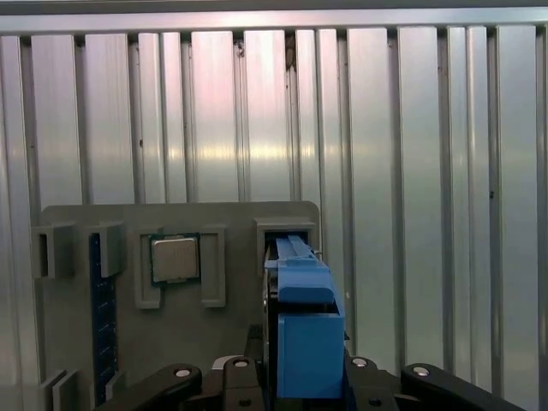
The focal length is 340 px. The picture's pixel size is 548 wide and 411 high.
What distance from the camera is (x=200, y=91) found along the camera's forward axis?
26.0 centimetres

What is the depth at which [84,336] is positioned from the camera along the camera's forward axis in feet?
0.822

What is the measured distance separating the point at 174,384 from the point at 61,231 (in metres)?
0.188

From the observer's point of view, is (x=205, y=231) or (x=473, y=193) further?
(x=473, y=193)

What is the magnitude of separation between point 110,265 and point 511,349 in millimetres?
320

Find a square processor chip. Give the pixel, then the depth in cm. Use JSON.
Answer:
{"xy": [175, 259], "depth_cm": 24.5}

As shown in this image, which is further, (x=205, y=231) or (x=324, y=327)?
(x=205, y=231)

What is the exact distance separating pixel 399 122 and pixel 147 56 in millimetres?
202

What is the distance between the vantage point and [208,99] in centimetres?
26.1

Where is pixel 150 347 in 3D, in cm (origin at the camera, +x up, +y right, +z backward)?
(-10.4, -9.2, -25.5)

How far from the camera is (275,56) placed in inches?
10.30

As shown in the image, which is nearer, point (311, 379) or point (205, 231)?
point (311, 379)

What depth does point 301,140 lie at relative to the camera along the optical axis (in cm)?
26.4

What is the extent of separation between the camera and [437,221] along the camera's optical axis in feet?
0.886

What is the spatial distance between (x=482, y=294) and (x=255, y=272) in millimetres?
185

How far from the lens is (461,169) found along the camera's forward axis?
0.270 meters

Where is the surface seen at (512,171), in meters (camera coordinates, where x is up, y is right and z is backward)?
(0.030, 0.194, -0.271)

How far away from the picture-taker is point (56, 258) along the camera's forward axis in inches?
9.17
